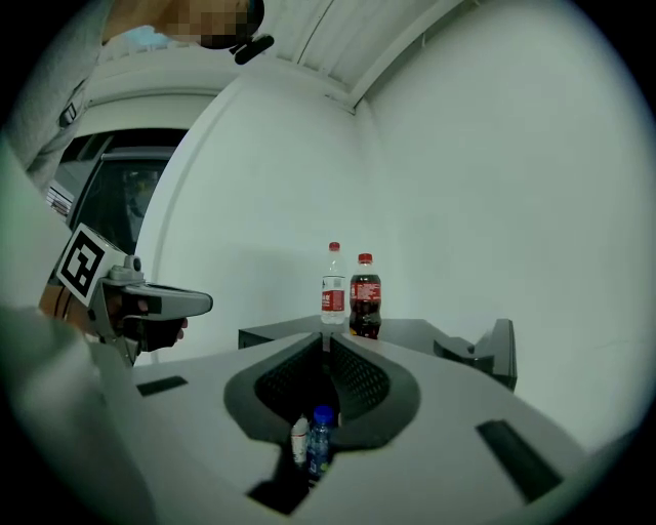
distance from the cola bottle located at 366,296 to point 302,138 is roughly 94.0cm
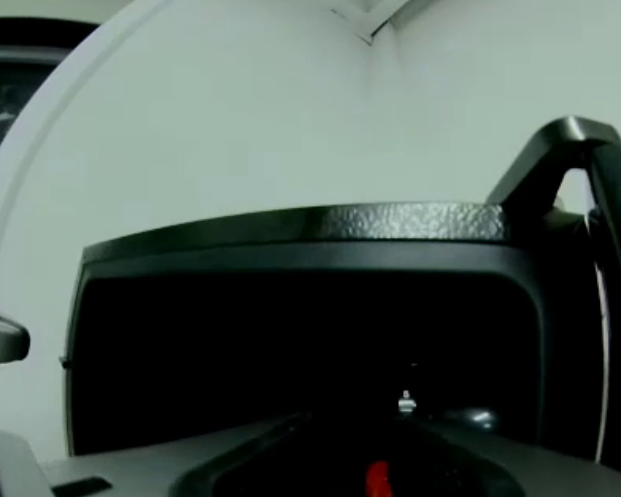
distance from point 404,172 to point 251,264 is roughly 73.7cm
